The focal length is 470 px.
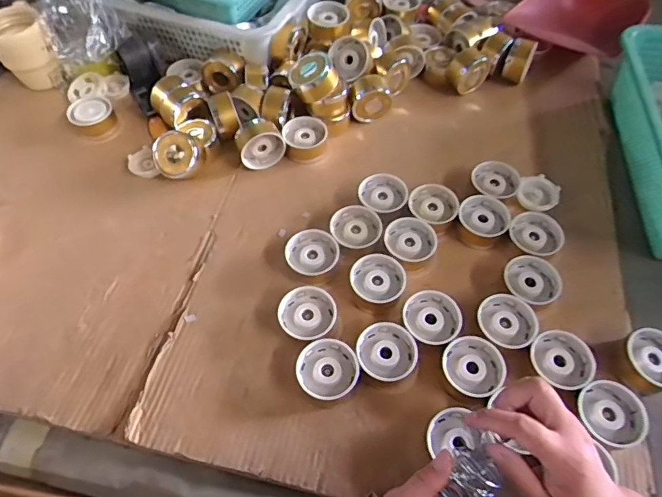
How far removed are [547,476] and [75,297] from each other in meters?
0.549

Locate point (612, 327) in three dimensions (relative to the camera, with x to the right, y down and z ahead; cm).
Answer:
(32.9, 9.2, 55.2)

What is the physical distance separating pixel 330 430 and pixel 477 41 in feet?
1.907

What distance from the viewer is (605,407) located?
0.485 m

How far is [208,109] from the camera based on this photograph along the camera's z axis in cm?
69.7

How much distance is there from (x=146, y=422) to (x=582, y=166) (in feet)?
1.974

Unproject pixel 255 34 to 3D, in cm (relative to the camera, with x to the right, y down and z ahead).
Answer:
(-11.4, -32.1, 71.1)

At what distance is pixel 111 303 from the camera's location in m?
0.590

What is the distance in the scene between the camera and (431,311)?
1.789 ft

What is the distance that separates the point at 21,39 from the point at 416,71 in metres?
0.619

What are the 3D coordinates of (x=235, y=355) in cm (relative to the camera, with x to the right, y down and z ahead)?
(-11.1, 12.5, 55.4)

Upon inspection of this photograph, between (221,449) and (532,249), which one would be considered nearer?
(221,449)

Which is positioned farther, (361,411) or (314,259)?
(314,259)

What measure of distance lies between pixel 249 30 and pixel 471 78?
0.338 metres

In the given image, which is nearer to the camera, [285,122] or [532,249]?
[532,249]

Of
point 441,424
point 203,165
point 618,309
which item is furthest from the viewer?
point 203,165

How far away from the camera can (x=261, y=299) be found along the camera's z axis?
0.595 meters

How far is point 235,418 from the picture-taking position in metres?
0.516

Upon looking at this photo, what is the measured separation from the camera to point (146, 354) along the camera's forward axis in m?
0.554

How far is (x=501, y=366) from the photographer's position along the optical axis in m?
0.510

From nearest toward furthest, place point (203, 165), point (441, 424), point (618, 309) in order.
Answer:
point (441, 424)
point (618, 309)
point (203, 165)

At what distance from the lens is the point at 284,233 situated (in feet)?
2.113

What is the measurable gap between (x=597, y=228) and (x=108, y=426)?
63.5 centimetres
